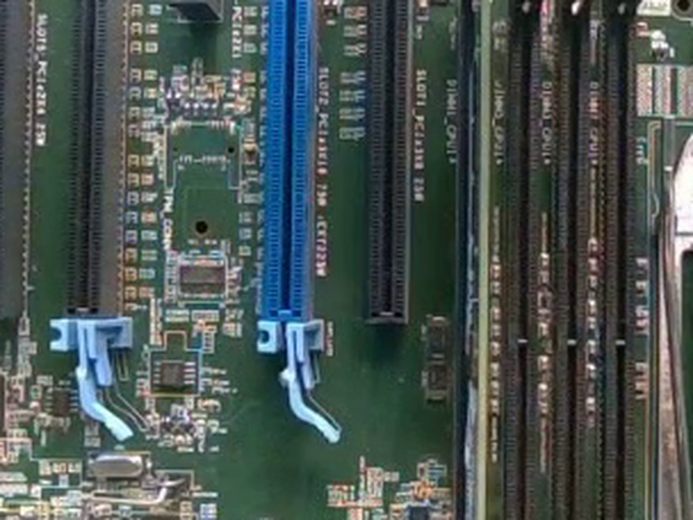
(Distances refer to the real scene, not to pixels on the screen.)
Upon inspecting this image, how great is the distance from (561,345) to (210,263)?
7.6 cm

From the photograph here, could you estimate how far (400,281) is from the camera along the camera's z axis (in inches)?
7.35

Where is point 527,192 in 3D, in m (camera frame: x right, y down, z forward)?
(0.039, -0.014, 0.188)

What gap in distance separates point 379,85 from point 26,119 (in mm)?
76

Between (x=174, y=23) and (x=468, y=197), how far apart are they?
74 millimetres

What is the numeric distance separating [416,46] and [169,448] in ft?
0.329

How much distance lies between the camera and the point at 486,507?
0.183 metres

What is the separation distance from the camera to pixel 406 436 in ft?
0.621

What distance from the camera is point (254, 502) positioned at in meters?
0.192

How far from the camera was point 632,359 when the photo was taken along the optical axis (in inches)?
7.23

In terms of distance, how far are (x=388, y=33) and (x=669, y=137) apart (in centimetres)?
6.3

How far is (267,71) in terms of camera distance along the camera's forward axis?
18.9cm

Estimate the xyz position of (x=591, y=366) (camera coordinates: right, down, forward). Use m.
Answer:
(0.052, 0.022, 0.184)

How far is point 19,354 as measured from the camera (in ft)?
0.650

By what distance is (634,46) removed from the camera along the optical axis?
0.186 m

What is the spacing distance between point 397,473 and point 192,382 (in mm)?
48

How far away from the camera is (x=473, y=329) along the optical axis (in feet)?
0.606

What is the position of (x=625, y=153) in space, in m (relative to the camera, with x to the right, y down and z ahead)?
(0.059, -0.022, 0.186)
